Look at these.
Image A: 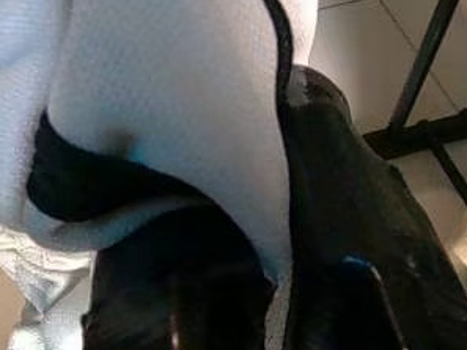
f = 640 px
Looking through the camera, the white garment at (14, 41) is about 68 mm away.
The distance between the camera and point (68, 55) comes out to 59 mm.
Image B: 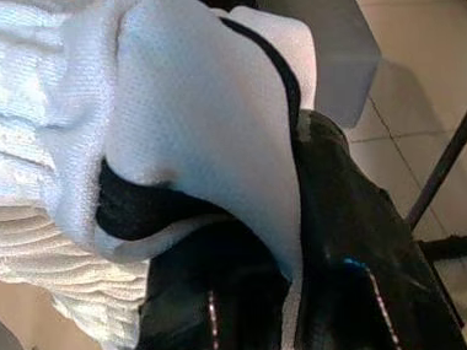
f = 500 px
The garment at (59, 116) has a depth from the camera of 71 mm.
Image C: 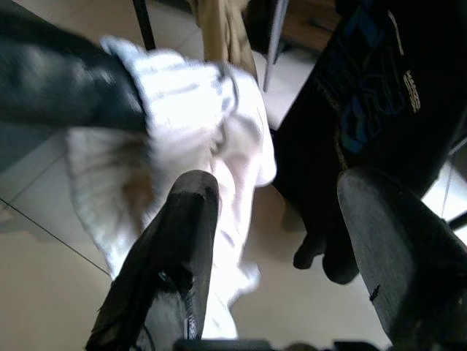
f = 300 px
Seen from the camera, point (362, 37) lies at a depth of 407 mm.
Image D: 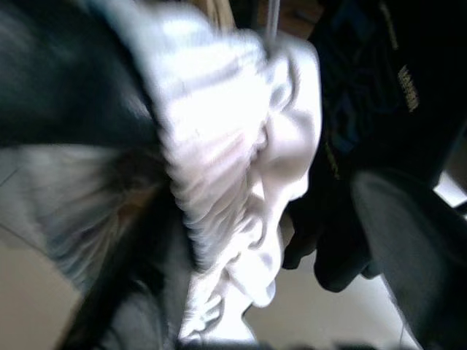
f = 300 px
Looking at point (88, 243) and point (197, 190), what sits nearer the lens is point (197, 190).
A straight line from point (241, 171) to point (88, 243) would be 52 mm long.
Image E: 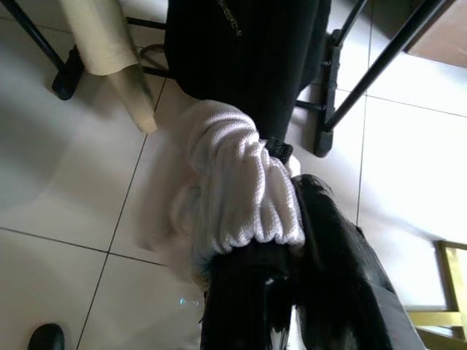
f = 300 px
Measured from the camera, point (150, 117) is 709 mm away.
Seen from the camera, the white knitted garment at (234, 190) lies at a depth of 69 mm.
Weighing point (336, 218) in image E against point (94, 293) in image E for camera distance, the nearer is point (336, 218) in image E.
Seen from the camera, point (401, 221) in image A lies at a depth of 66 mm.
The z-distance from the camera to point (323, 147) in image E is 754 mm.
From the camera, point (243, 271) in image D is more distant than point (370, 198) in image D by 39 mm.
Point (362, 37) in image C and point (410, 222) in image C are 417 mm apart.
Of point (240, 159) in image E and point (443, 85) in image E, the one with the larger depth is point (443, 85) in image E.
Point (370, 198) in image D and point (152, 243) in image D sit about 64 mm from each other.
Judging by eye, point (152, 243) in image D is 61 mm from the camera.
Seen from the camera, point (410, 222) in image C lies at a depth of 67 mm.
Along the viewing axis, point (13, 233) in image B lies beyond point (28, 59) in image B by 36 mm.
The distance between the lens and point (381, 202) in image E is 755 mm.
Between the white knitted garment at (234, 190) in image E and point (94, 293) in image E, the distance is 698 mm.
